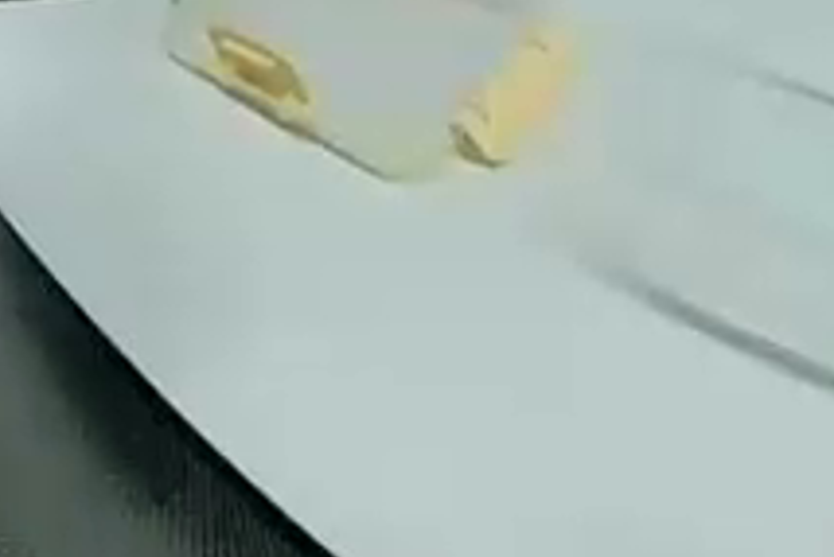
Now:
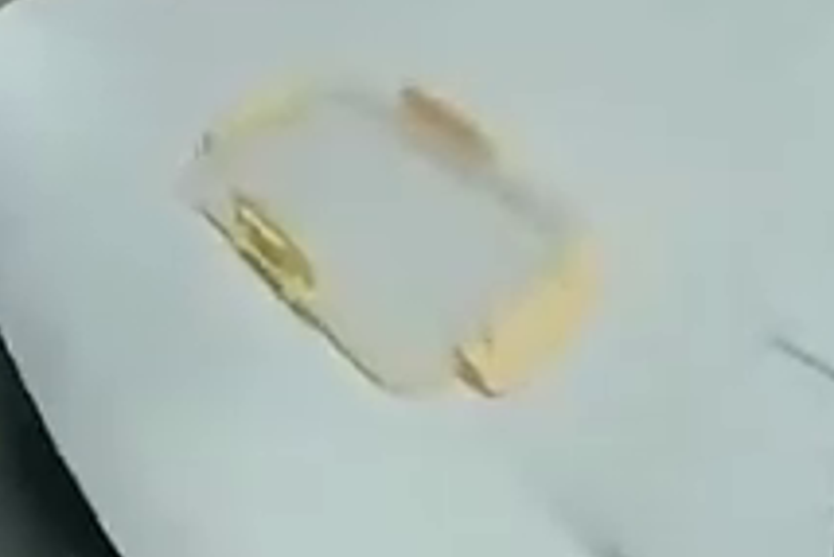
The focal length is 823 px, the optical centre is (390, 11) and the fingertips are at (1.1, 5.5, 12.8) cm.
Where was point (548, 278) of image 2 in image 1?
[528, 53]
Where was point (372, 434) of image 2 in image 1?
[376, 221]
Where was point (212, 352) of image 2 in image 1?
[214, 184]
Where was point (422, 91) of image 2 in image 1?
out of view
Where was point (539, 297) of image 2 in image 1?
[523, 73]
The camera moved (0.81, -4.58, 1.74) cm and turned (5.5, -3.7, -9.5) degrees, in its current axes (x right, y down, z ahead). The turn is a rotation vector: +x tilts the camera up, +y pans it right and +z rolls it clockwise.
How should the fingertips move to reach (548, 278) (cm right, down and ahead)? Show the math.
In image 1: (528, 53)
Lens distortion: too large to triangulate
Depth ≈ 31.3 cm
Right of the camera ≈ 6.3 cm
Down from the camera ≈ 10.7 cm
From the fingertips = (right, down, depth) − fingertips = (6.3, 10.7, 31.3) − (1.1, 5.5, 12.8) = (5.2, 5.2, 18.5) cm
If I closed now, would that point be between the fingertips? no
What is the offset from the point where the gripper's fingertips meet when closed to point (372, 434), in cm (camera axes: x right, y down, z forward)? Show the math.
In image 1: (376, 221)
Lens distortion: too large to triangulate
Depth ≈ 26.2 cm
Right of the camera ≈ -0.6 cm
Down from the camera ≈ 14.9 cm
From the fingertips = (right, down, depth) − fingertips = (-0.6, 14.9, 26.2) − (1.1, 5.5, 12.8) = (-1.7, 9.4, 13.4) cm
If I closed now, would that point be between the fingertips? no
